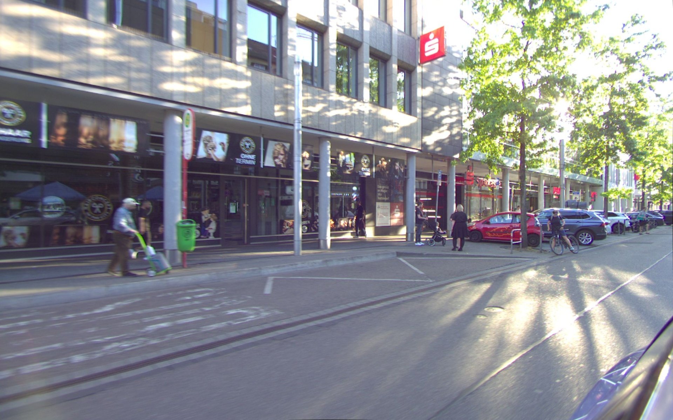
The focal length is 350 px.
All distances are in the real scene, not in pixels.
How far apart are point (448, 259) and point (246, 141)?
22.8 ft

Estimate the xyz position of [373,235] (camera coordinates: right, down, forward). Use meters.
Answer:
(2.12, 1.44, 17.79)

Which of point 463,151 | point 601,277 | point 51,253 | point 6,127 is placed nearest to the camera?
point 6,127

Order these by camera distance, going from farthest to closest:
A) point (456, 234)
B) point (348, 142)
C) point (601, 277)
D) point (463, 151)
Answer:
point (463, 151), point (348, 142), point (456, 234), point (601, 277)

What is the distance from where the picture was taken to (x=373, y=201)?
59.9 ft

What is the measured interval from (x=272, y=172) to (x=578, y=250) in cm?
1249

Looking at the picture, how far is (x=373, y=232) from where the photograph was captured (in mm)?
18174

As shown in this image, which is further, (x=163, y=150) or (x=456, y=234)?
(x=456, y=234)

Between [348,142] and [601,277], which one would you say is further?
[348,142]

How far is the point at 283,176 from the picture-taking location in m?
14.8

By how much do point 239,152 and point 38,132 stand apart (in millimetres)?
4506

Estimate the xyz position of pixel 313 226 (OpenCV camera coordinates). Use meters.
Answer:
(-0.85, 0.93, 15.90)

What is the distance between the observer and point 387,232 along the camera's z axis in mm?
18873

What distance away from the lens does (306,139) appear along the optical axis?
12898 millimetres

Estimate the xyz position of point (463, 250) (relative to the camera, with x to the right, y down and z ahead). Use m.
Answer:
(4.65, 1.53, 12.32)

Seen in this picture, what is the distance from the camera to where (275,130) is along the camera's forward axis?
11.5 meters

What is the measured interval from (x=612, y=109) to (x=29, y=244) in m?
30.2

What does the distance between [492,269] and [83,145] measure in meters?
10.3

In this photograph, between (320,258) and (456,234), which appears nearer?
(320,258)

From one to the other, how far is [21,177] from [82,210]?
6437 millimetres

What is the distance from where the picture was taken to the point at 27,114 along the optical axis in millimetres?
7123

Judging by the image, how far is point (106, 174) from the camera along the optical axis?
52.1ft

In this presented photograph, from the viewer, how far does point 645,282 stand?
707 cm
